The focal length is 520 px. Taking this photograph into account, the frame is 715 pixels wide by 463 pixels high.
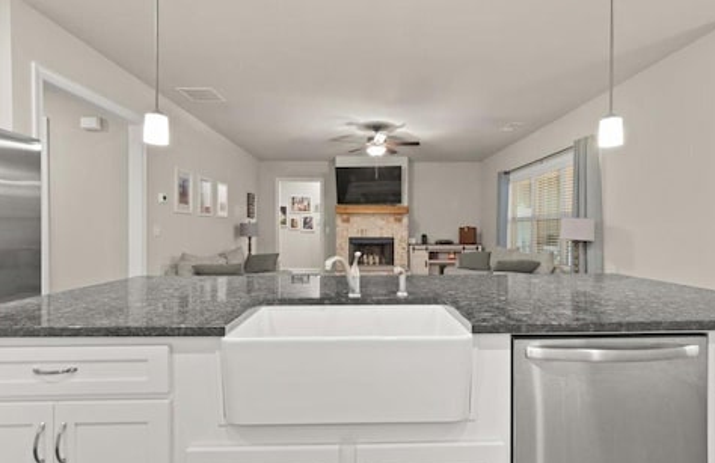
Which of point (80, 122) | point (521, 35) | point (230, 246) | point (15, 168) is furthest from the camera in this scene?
point (230, 246)

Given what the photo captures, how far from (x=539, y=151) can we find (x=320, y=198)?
464 cm

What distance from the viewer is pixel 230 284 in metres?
2.47

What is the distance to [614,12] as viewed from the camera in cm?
333

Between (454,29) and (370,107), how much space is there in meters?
2.26

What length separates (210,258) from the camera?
5.64 m

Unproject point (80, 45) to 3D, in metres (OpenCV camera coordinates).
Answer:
(-2.07, -1.39, 4.05)

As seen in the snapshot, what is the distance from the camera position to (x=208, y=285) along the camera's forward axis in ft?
7.92

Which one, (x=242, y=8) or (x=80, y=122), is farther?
(x=80, y=122)

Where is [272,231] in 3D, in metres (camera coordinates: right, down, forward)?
(-1.61, 0.01, 9.94)

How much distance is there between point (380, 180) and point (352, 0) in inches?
246

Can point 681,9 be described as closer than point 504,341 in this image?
No

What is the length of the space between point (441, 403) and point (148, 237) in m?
4.45

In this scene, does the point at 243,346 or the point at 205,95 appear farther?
the point at 205,95

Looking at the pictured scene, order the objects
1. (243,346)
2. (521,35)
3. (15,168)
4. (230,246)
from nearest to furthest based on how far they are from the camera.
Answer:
(243,346), (15,168), (521,35), (230,246)

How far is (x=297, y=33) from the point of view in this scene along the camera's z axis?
149 inches

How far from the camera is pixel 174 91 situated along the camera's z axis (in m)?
5.31

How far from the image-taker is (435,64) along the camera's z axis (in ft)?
14.3

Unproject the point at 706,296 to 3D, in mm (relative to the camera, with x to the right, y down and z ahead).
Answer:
(1378, 256, 1953)

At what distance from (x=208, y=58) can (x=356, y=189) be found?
5288mm

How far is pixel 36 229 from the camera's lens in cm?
316

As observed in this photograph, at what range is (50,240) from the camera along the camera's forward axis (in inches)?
199

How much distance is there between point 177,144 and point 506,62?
12.1 ft
